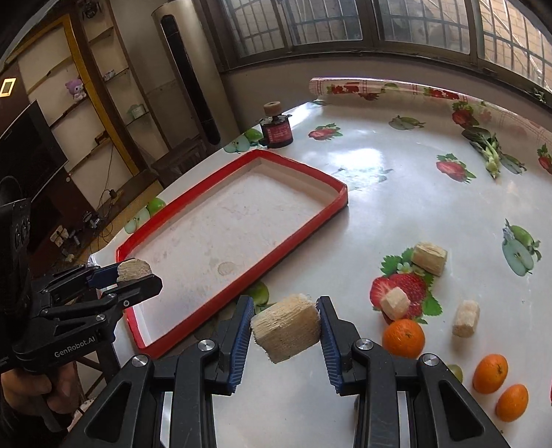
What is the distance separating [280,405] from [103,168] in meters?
2.213

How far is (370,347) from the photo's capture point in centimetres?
6.7

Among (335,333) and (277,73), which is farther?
(277,73)

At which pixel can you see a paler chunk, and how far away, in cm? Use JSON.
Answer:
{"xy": [287, 331], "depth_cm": 9.0}

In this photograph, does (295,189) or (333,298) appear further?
(295,189)

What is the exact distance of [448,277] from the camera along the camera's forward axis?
0.577ft

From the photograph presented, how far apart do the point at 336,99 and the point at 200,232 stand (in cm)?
51.5

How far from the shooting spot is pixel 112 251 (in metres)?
0.331

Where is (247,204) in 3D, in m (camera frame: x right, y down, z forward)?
(-0.041, -0.029, 0.328)

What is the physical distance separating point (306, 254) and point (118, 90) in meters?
2.146

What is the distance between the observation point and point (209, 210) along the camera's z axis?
1.126ft

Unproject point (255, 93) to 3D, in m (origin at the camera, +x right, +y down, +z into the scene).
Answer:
(-0.186, -1.151, 1.749)

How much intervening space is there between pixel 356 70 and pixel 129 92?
1800 millimetres

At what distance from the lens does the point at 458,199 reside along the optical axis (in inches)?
9.42

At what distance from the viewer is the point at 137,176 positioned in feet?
5.902

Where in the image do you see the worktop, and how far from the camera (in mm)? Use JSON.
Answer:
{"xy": [407, 211], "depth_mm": 249}

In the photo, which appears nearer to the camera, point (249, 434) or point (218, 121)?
point (249, 434)

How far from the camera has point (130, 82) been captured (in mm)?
1388

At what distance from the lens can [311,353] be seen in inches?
6.62
